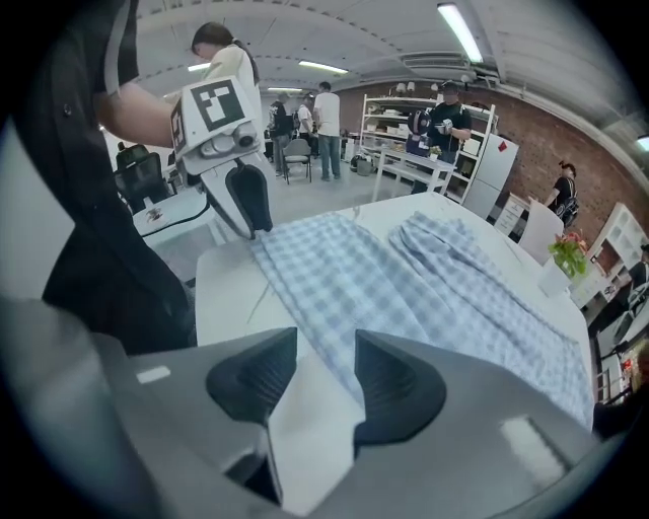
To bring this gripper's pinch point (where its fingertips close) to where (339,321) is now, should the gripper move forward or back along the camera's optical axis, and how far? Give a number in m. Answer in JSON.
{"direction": "forward", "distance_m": 0.033}

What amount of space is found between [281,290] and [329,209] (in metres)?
1.88

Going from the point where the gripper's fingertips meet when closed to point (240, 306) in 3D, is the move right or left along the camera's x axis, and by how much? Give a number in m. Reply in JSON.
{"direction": "left", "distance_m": 0.087}

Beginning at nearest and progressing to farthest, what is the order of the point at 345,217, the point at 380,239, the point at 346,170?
the point at 380,239 < the point at 345,217 < the point at 346,170

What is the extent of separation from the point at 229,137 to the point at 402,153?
71.27 inches

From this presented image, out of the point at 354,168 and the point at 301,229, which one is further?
the point at 354,168

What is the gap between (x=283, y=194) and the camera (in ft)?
7.53

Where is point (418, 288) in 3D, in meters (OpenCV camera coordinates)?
(0.099, 0.038, 0.152)

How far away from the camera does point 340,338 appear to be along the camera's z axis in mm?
128

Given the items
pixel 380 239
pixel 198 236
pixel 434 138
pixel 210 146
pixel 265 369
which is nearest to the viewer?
pixel 265 369

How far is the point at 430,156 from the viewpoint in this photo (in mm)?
1244

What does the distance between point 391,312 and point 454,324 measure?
0.07 meters

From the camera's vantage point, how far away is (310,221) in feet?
0.88

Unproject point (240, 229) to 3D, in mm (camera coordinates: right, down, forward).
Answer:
(-108, -30, 172)

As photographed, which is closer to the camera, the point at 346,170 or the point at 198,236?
the point at 198,236

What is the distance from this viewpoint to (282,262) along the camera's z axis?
0.639ft

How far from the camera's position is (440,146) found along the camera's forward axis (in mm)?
1239

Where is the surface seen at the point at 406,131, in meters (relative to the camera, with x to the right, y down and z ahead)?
(1.634, -2.585, 2.482)

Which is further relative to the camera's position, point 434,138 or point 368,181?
point 368,181

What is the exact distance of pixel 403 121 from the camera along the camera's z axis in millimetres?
2610

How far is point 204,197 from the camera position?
62.3 centimetres

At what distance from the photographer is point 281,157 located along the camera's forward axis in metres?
2.58

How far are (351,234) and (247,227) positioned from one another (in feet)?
0.50

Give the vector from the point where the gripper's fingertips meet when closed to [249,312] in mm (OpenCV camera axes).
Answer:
(-75, 8, 36)

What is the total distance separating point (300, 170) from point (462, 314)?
12.566 ft

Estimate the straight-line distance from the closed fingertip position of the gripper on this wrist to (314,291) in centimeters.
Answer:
6.0

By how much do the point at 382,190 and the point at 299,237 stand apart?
284.4cm
